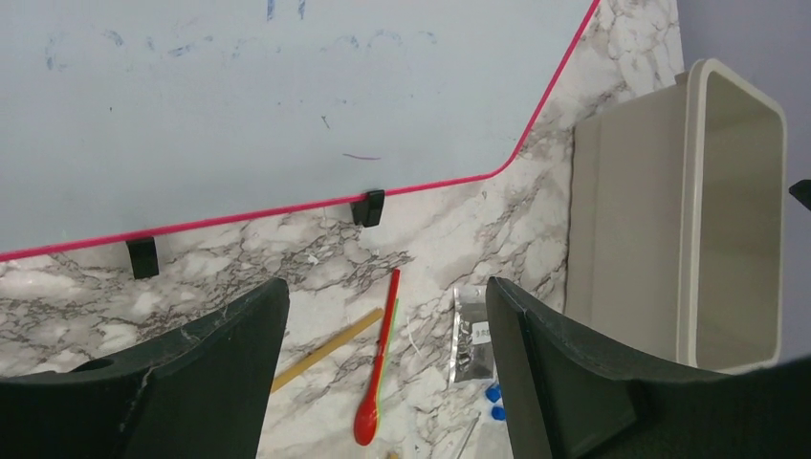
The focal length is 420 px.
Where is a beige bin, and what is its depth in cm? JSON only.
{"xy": [680, 177], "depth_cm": 36.2}
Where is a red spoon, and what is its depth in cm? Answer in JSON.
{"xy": [367, 418], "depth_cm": 33.4}
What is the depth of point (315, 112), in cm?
23.3
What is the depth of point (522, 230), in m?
0.442
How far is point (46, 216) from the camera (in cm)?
20.1
